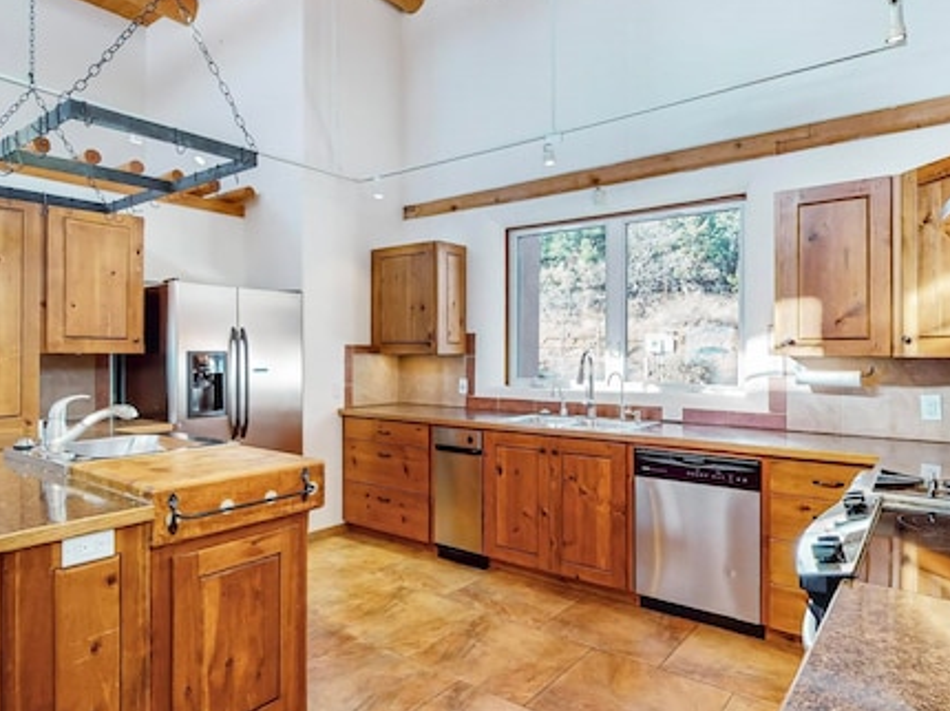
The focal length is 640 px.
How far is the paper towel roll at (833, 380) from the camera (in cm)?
330.5
